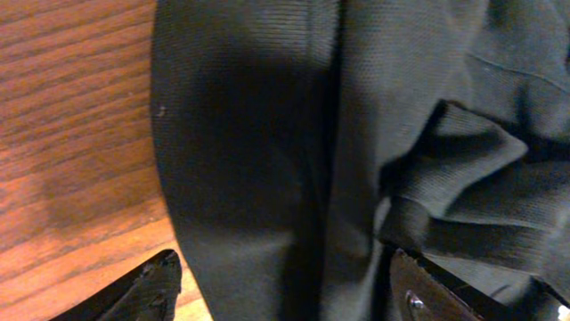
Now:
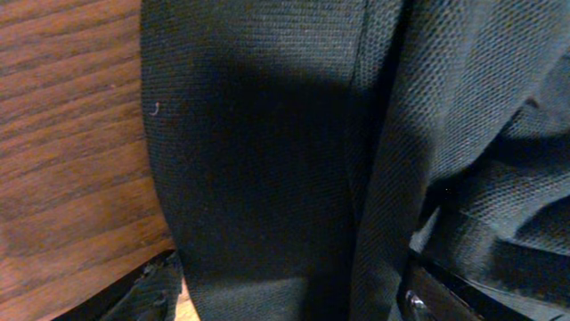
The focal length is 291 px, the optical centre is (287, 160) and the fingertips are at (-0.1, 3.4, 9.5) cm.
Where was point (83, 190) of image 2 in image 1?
[106, 175]
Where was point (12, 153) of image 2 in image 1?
[53, 146]
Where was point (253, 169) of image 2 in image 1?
[238, 158]
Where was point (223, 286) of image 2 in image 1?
[216, 253]
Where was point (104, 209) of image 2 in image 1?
[122, 191]
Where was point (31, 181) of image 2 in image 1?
[67, 167]
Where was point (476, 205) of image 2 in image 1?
[412, 190]
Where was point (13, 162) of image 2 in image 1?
[54, 153]
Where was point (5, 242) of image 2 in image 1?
[46, 216]
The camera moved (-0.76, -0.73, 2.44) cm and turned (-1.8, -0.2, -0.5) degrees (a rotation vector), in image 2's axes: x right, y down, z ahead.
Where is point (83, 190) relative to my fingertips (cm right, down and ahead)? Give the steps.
Same point in image 1: (106, 175)
Lens distortion: small
Corrected for the turn = (106, 175) rotated by (1.8, 0.2, 0.5) degrees = (108, 164)
Shift in y = 164 - 190 = -26 px
Pixels from centre = 164 - 160 = 4 px
Depth = (focal length × move down - pixels from centre × move ahead) / shift = (291 × (-0.73) - 4 × 2.44) / (-26) = (-212.43 - 9.76) / (-26) = -222.19 / (-26) = 8.5 cm
Right of the camera = (x - centre x) × depth / focal length = (83 - 287) × 8.5 / 291 = -6.0 cm
Down from the camera = (y - centre y) × depth / focal length = (190 - 160) × 8.5 / 291 = 0.9 cm
Offset = (right, down, depth) - fingertips = (-6.0, 0.9, 8.5) - (-0.1, 3.4, 9.5) = (-5.9, -2.5, -1.0) cm
If I closed now, would that point be between the fingertips? no
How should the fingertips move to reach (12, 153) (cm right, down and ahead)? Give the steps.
Same point in image 1: (53, 146)
Lens distortion: small
Corrected for the turn = (53, 146) rotated by (1.8, 0.2, 0.5) degrees = (54, 135)
Shift in x = 54 - 12 = 42 px
Pixels from centre = 54 - 287 = -233 px
Depth = (focal length × move right - pixels from centre × move ahead) / shift = (291 × (-0.76) - (-233) × 2.44) / 42 = (-221.16 - (-568.52)) / 42 = 347.36 / 42 = 8.3 cm
Right of the camera ≈ -8.0 cm
Down from the camera ≈ -0.2 cm
Offset = (right, down, depth) - fingertips = (-8.0, -0.2, 8.3) - (-0.1, 3.4, 9.5) = (-7.9, -3.6, -1.2) cm
If I closed now, would that point be between the fingertips? no
